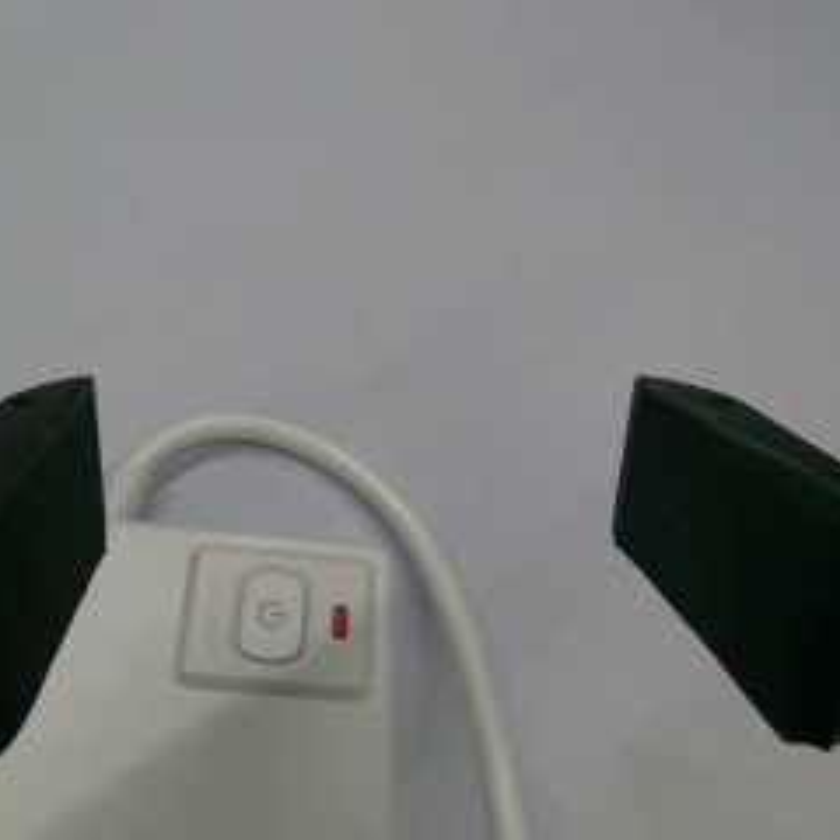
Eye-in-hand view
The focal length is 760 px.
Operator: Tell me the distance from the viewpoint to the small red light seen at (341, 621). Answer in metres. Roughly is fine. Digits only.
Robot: 0.15
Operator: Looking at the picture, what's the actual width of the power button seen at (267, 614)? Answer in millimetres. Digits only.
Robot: 13
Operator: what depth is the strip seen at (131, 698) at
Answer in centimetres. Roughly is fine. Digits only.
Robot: 14
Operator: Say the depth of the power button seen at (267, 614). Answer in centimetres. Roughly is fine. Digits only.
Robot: 15
